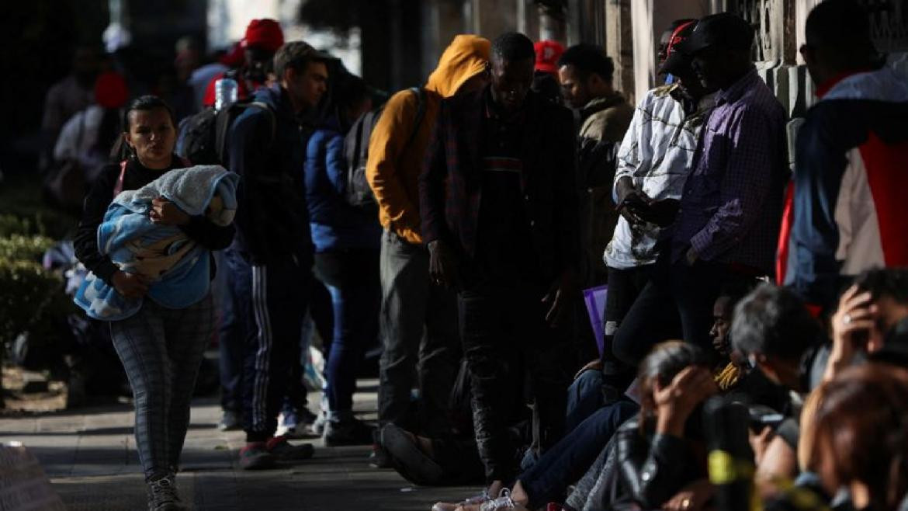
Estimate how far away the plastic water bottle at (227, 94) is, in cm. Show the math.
Endpoints: (221, 78), (221, 110)
True size ≈ 18.4 cm
Size in the image = 110 - 78 = 32 px
Focal length ≈ 3600 px
Distance = focal length * true size / size in the image = 3600 * 18.4 / 32 = 2070.0 cm
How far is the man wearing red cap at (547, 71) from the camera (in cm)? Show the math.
Endpoints: (550, 39), (547, 99)
True size ≈ 32.4 cm
Size in the image = sqrt((550 - 547)^2 + (99 - 39)^2) = 60 px
Distance = focal length * true size / size in the image = 3600 * 32.4 / 60 = 1944.0 cm
